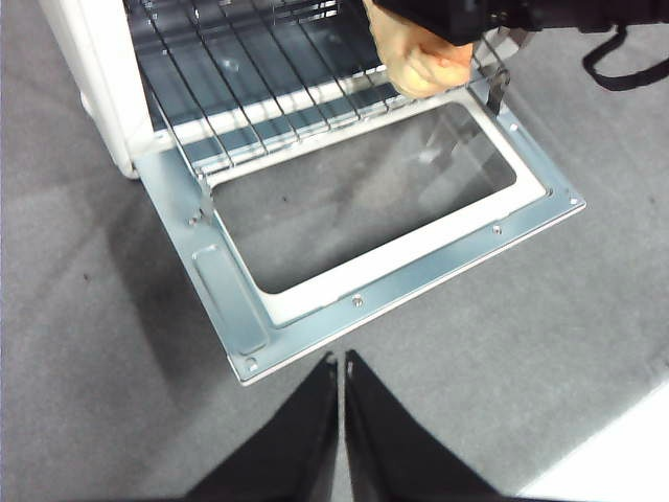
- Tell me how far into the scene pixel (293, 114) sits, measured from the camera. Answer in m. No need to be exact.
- 0.34m
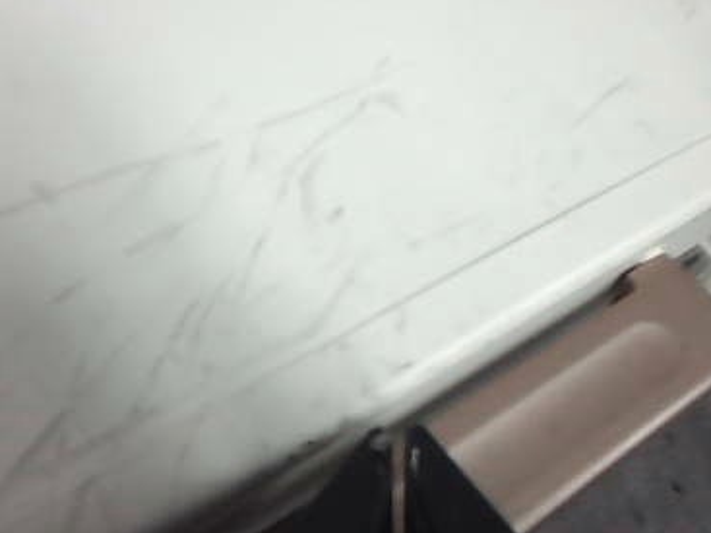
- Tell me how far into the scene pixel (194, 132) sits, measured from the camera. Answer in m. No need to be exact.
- 0.16m
